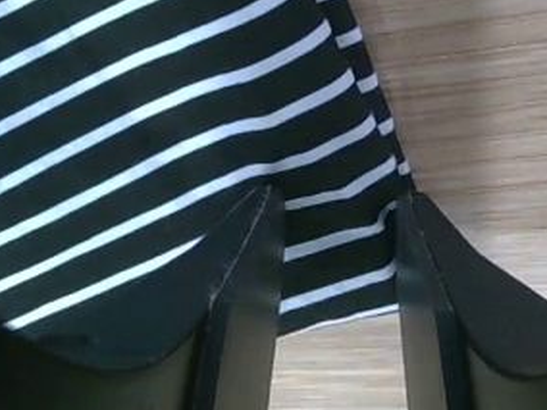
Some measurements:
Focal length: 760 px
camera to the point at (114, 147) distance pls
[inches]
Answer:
6.1 inches.
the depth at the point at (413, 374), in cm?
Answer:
11.3 centimeters.
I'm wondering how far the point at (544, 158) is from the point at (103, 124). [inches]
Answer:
3.4 inches.
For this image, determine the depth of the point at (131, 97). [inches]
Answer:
5.8 inches.
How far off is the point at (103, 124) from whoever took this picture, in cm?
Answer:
15.3 centimeters.
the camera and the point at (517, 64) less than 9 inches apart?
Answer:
Yes.
